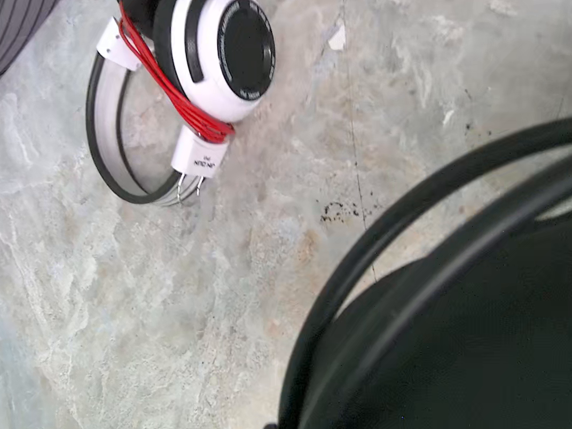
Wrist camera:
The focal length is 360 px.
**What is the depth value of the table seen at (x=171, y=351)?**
About 13.3 inches

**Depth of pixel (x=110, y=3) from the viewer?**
About 16.9 inches

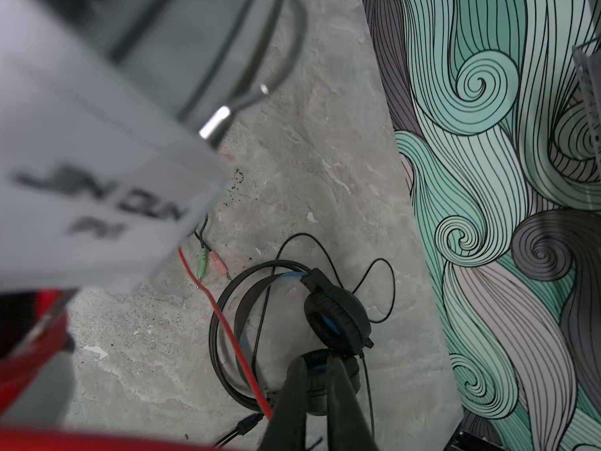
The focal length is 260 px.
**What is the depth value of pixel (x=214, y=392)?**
About 13.7 inches

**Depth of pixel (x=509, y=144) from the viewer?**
About 19.1 inches

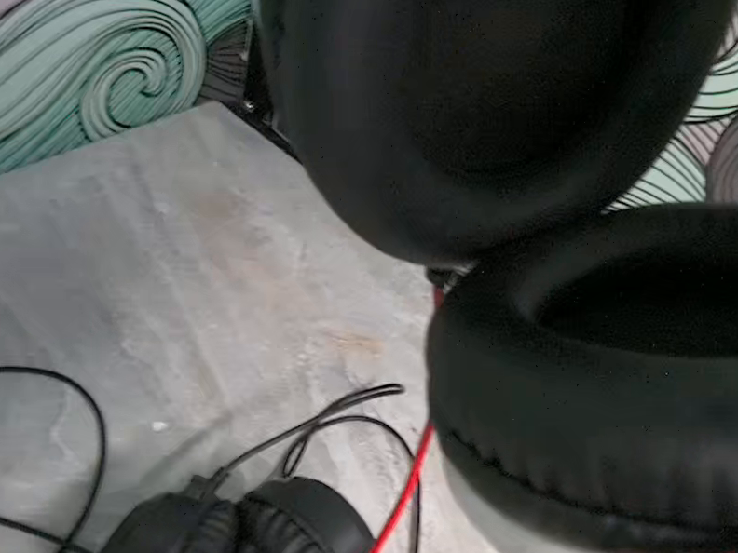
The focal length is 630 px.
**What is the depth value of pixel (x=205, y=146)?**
About 28.1 inches

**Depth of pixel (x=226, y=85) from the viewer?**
About 31.2 inches

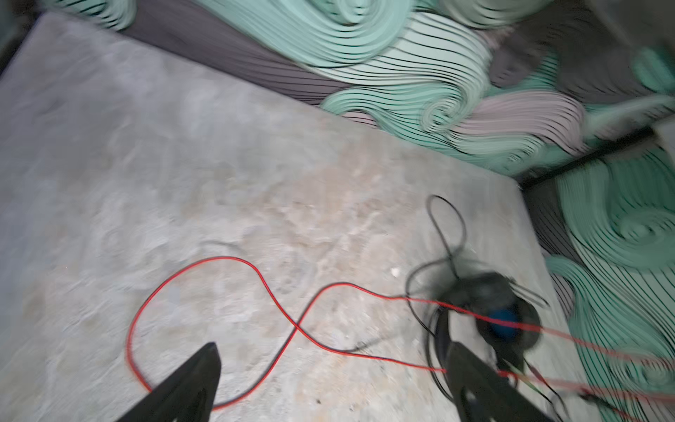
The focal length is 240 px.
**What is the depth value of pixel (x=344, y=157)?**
About 18.9 inches

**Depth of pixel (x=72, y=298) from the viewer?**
About 9.6 inches

